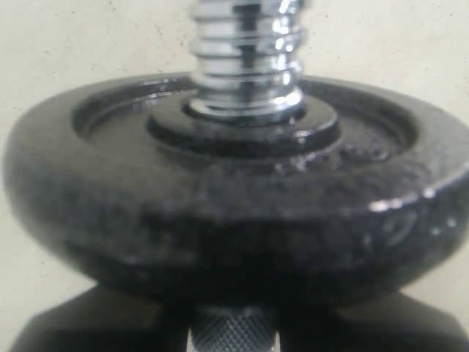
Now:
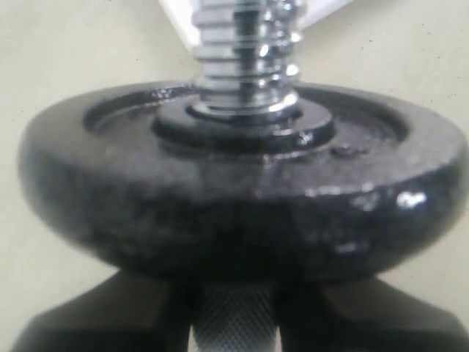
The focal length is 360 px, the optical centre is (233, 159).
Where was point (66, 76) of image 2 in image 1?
out of view
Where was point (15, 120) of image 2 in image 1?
out of view
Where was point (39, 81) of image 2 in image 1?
out of view
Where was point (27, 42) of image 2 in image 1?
out of view
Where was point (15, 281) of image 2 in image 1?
out of view
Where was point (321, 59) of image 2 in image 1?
out of view
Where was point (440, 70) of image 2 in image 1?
out of view
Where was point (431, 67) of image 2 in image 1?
out of view
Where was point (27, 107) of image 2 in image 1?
out of view
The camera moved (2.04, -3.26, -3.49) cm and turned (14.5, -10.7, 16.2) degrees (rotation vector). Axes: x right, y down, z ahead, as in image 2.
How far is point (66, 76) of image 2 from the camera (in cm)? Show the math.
Match in image 1: out of view, so can't triangulate
Estimated depth ≈ 30.9 cm
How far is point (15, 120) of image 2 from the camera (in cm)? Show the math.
Match in image 1: out of view, so can't triangulate
Estimated depth ≈ 30.4 cm
